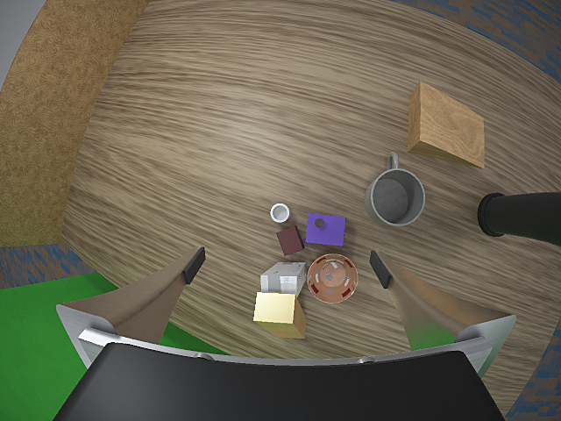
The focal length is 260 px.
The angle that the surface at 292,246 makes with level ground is 0 deg.
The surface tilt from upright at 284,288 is 90 deg.
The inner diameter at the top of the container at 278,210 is 2.8 cm.
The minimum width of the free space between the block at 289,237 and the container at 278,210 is 1.5 cm.
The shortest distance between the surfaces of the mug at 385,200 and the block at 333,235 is 4.2 cm.
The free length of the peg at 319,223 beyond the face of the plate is 0.7 cm.
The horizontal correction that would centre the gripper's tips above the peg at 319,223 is 1.1 cm.
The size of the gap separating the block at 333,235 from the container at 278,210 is 3.6 cm.
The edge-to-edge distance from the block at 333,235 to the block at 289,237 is 0.8 cm.
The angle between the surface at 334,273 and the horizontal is 0 deg.
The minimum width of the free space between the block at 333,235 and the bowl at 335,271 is 1.7 cm.
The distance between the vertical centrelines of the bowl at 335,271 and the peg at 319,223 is 10.2 cm.
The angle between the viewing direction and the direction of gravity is 12 deg.
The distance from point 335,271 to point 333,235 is 7.5 cm.
